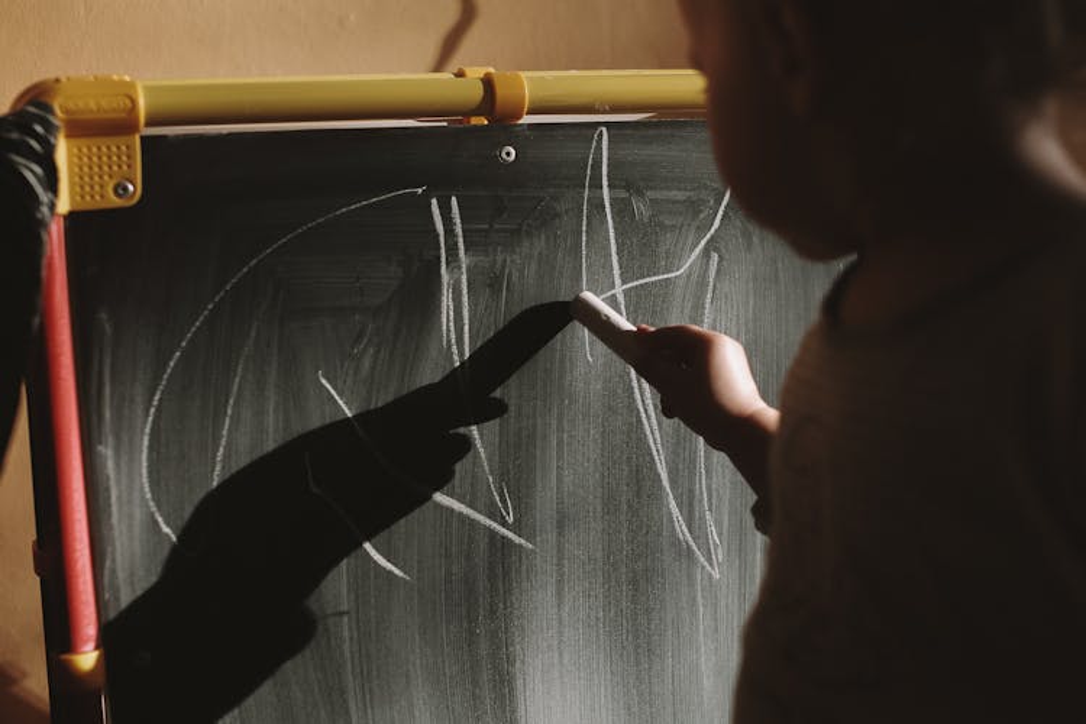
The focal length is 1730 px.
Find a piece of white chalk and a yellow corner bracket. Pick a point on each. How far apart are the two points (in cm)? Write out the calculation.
Piece of white chalk: pixel (605, 325), depth ≈ 106.2 cm
Yellow corner bracket: pixel (94, 139), depth ≈ 100.5 cm
Gap across the image ≈ 31.7 cm
Depth gap = 106.2 - 100.5 = 5.7 cm
Total distance = √(gap across the image² + depth gap²) = √(31.7² + 5.7²) = 32.2 cm
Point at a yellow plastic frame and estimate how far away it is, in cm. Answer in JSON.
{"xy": [316, 97], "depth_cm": 103.4}
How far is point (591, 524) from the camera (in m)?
1.122
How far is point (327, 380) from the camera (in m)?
1.065
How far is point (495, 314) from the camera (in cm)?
108.7
